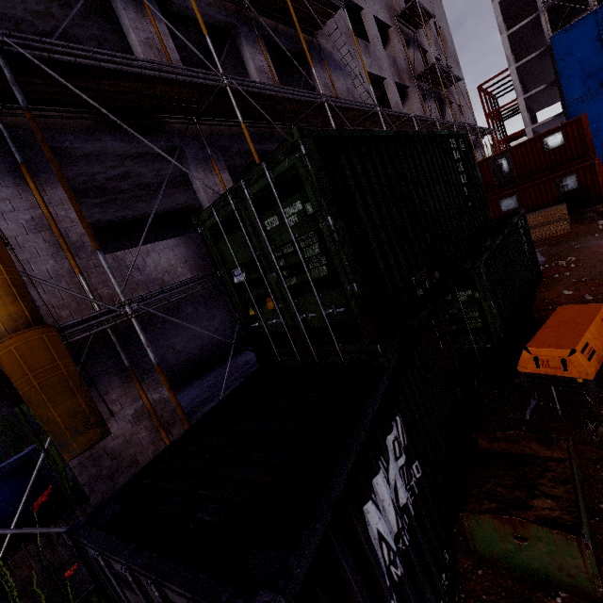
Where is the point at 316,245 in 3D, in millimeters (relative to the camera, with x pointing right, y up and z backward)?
(164, 629, -3383)

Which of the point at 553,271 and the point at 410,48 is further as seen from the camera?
the point at 410,48

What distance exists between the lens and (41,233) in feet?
17.9

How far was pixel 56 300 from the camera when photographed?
541 centimetres

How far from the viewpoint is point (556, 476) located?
11.4 feet

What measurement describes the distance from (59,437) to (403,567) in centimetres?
308

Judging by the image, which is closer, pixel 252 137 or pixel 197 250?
pixel 197 250

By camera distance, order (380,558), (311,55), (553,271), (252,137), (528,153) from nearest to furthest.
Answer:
(380,558), (252,137), (553,271), (311,55), (528,153)

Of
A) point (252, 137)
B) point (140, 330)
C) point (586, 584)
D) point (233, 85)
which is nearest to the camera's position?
point (586, 584)

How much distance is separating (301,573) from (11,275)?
3352mm

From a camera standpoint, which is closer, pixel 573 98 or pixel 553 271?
pixel 553 271

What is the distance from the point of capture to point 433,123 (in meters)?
19.3

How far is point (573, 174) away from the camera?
17312mm

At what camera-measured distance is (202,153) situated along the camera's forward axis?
8.12 meters

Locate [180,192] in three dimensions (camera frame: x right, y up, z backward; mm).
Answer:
(-5013, 4506, -12484)

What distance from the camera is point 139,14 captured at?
7543 millimetres

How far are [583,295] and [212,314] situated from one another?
15.0 metres

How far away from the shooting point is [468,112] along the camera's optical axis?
33.4 meters

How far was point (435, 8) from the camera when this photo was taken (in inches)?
1219

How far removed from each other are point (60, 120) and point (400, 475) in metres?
8.34

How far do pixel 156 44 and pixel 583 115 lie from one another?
2327cm

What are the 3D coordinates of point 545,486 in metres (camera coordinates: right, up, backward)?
(2.74, -2.08, -3.38)

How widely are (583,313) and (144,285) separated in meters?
8.38
